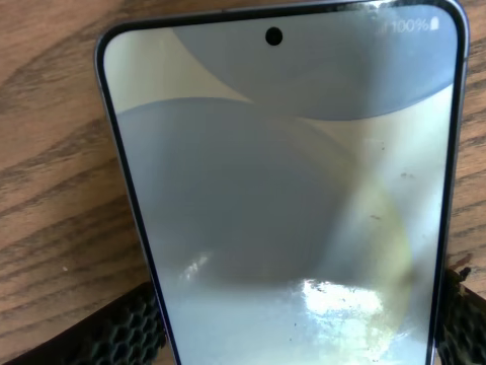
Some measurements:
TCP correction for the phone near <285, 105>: Right by 0 cm, up by 6 cm.
